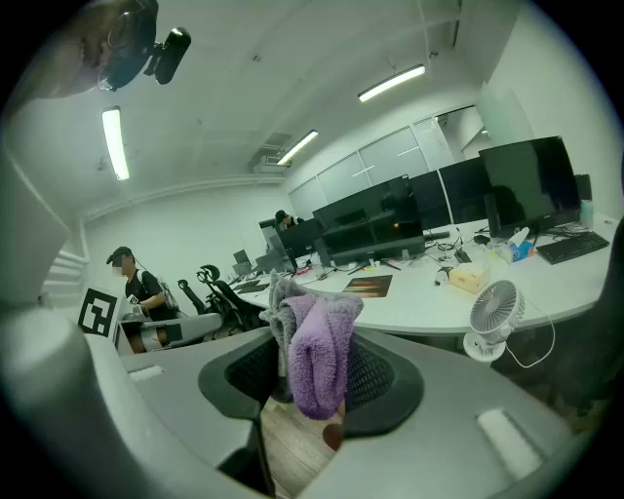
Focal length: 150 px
In this picture, how far from the camera is point (212, 137)? Give it in m.

2.15 metres

Point (289, 140) closer than 2 metres to the lens?

no

From this vantage point, how far off is point (195, 268)? Give it in m.

2.62 metres

Range to point (303, 200)? Give it in m.

4.30 metres

